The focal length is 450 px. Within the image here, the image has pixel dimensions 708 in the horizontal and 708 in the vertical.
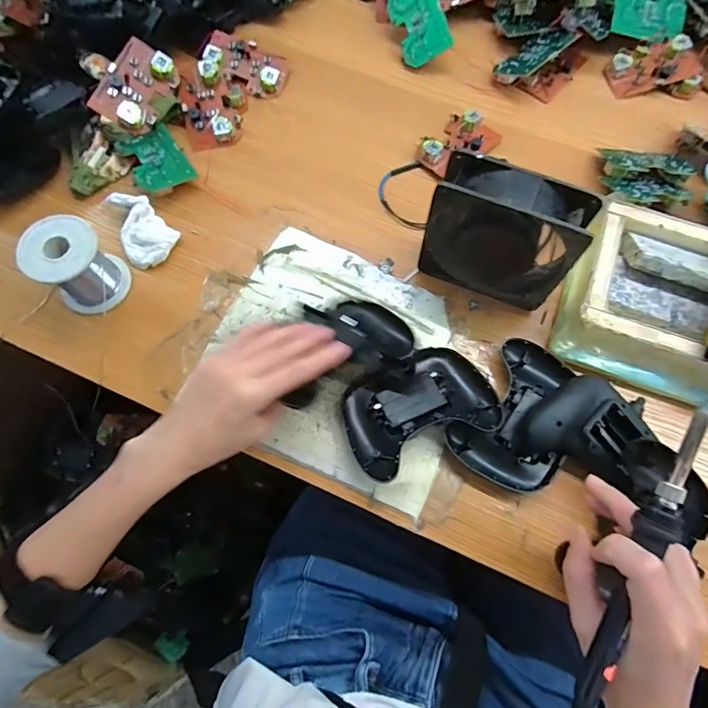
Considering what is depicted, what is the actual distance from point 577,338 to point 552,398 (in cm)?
6.5

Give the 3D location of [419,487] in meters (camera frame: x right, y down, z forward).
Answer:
(0.055, 0.110, 0.363)

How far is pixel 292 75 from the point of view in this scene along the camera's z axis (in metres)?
0.52

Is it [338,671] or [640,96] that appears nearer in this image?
[338,671]

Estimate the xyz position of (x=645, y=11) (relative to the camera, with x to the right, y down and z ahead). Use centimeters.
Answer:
(34.1, -39.9, 52.0)

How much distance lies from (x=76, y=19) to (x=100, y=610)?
556 millimetres

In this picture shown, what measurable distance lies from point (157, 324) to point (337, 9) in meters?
0.45

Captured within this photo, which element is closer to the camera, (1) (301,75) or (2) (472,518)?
(2) (472,518)

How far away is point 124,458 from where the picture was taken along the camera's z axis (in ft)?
1.07

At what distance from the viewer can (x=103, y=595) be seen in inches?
13.50

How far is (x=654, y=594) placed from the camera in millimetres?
219

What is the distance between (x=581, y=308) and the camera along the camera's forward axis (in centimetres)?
38.2

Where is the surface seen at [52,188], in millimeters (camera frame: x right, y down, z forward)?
(-307, -169, 468)

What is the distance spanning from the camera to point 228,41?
0.53 m

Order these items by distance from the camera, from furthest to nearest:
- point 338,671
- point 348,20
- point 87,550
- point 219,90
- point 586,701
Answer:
point 348,20
point 219,90
point 338,671
point 87,550
point 586,701

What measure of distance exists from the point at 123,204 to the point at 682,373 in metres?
0.54

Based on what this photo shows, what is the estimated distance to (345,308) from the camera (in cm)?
40.0

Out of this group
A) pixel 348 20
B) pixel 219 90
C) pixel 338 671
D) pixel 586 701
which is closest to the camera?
pixel 586 701

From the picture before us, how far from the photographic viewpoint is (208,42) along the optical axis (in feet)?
1.68

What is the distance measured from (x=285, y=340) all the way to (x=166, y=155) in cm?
26.4

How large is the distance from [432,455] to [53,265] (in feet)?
1.14

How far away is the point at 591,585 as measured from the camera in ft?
0.83

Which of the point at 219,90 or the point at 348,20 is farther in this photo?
the point at 348,20
